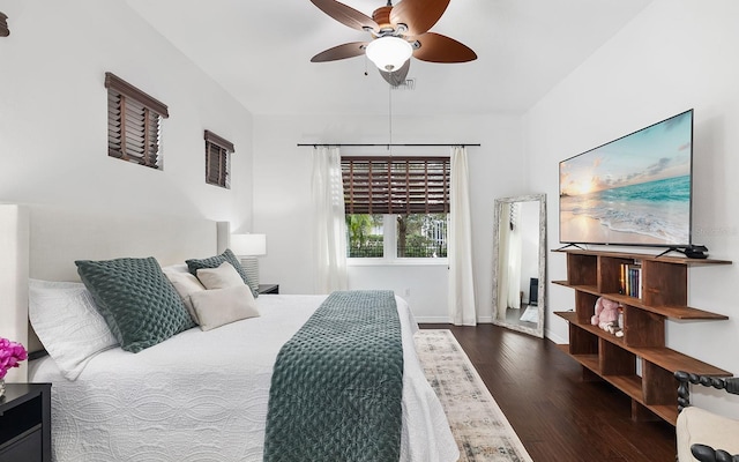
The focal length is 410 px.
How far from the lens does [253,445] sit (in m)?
1.61

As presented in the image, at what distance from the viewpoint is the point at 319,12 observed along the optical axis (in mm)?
2760

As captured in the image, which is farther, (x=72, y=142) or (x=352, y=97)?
(x=352, y=97)

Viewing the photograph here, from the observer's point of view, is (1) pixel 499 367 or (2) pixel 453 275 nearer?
(1) pixel 499 367

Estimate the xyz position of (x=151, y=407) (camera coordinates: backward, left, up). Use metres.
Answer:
(-1.65, 0.89, -0.72)

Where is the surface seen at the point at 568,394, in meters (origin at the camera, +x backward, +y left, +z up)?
(-2.91, -1.43, -1.17)

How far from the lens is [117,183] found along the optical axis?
2633 mm

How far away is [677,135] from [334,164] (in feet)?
11.8

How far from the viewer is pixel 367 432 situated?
154cm

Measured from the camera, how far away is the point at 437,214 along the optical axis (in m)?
5.30

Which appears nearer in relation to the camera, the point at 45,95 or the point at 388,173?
the point at 45,95

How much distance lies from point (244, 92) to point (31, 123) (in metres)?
2.59

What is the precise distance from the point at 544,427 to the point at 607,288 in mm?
1125

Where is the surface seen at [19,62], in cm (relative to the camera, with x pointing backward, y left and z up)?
(-194, 168, 80)

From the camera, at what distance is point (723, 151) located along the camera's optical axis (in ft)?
7.02

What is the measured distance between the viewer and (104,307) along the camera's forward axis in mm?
1913

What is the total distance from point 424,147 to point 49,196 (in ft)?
13.1

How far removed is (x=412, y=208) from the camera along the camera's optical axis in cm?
521

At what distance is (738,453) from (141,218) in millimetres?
3125

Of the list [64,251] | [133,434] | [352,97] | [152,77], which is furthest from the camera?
[352,97]

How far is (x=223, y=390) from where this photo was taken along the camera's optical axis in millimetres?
1646

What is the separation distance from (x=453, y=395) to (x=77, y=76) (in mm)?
3062

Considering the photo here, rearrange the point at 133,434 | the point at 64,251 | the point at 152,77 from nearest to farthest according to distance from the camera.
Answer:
1. the point at 133,434
2. the point at 64,251
3. the point at 152,77
